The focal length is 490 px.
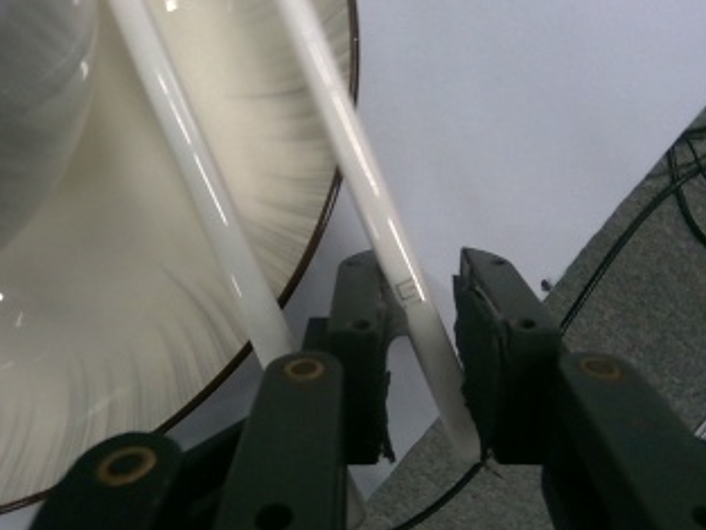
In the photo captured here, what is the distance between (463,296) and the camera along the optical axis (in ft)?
0.298

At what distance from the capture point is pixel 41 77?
66 millimetres

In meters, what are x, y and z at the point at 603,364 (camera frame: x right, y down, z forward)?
(0.036, 0.014, 0.069)

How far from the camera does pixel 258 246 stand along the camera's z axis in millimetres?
115

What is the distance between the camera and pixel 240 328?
0.349 ft

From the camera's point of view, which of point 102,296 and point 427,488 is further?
point 427,488

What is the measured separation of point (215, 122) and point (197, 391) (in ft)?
0.206

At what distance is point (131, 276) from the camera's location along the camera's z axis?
119mm

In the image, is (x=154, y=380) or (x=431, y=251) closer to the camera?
(x=154, y=380)

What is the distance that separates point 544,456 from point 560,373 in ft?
0.053

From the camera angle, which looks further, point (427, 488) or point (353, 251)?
point (427, 488)

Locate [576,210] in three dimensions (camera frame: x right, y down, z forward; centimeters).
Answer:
(6.4, -1.5, 13.6)

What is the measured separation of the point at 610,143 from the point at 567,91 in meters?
0.019

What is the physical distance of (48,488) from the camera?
0.099 m

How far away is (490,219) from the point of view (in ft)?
0.441

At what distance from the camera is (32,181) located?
0.075 meters

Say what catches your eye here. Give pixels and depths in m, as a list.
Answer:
- white plate (129, 366): 0.113 m
- bowl (5, 138): 0.062 m

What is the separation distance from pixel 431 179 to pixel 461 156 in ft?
0.034
